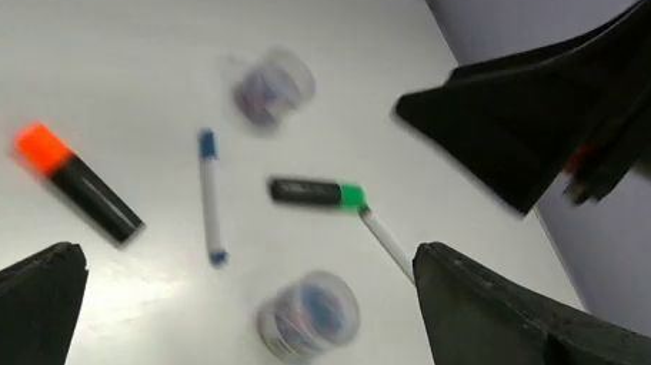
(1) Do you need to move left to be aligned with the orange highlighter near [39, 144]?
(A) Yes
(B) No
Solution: (A) Yes
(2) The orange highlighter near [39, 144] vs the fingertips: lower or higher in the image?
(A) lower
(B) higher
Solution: (B) higher
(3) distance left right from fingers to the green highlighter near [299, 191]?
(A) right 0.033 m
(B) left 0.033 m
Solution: (A) right 0.033 m
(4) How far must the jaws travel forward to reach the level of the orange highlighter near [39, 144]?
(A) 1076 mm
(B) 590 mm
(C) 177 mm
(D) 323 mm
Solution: (C) 177 mm
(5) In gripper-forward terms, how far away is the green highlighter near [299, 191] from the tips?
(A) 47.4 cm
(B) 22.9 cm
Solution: (B) 22.9 cm
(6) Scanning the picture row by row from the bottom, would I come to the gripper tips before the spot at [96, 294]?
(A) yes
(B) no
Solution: (B) no
